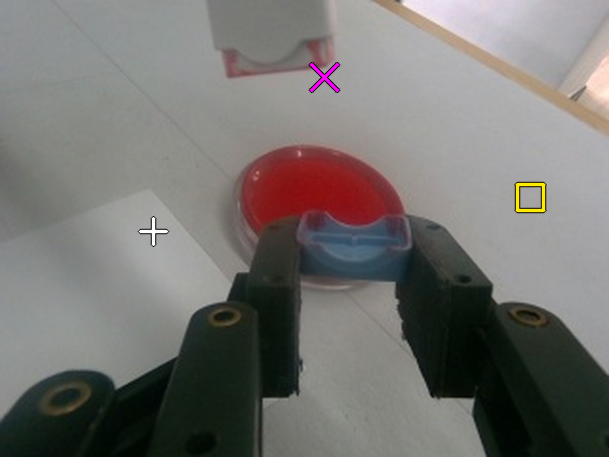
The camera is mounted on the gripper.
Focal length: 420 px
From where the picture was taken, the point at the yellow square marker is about 24.7 cm away.
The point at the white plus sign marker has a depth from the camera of 17.3 cm.
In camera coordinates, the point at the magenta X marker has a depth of 29.6 cm.
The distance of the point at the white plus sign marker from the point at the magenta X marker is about 18.2 cm.
